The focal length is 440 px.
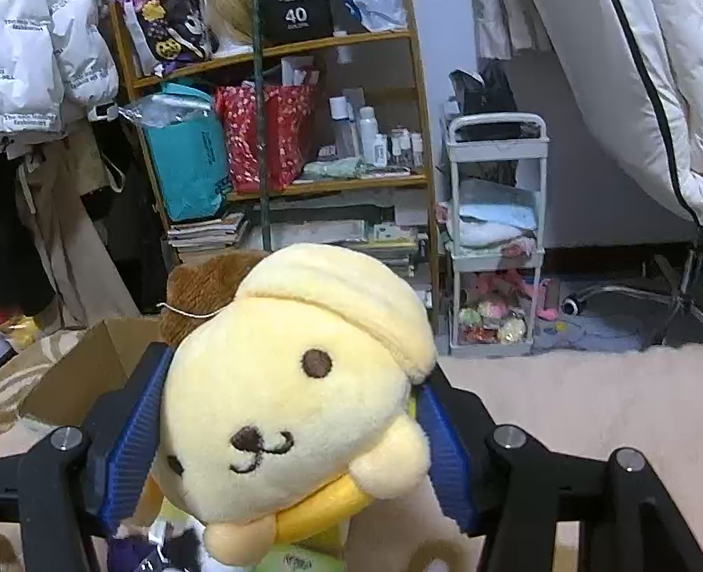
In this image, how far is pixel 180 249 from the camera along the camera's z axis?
42.27 inches

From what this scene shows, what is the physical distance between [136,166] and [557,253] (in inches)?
51.47

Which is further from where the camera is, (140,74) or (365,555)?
(140,74)

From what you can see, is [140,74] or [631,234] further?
[631,234]

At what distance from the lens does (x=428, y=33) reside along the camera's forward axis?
103.1 centimetres

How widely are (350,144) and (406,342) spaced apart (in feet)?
3.299

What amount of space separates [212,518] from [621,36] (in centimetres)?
70.0

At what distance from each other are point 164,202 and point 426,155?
2.098 ft

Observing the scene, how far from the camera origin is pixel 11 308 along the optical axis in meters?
0.920

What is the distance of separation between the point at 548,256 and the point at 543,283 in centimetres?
10.7

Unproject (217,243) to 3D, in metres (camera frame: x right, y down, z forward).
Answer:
(-0.334, -0.105, 1.062)

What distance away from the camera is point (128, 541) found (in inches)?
10.11

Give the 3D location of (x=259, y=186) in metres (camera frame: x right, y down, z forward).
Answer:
(-0.213, -0.230, 0.992)

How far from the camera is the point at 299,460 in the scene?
0.085 metres

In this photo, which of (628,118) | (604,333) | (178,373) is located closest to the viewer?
(178,373)

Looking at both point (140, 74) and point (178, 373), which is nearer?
point (178, 373)

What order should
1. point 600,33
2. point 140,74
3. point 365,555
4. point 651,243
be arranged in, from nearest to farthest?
point 365,555
point 600,33
point 140,74
point 651,243

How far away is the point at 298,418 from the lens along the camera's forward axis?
0.281 feet

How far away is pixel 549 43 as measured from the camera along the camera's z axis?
0.871 m

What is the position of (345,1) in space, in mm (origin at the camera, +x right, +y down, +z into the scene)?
(5, -611, 815)

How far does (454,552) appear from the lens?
27.1cm

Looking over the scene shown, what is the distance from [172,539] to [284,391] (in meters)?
0.247

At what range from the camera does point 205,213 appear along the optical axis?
1018 millimetres
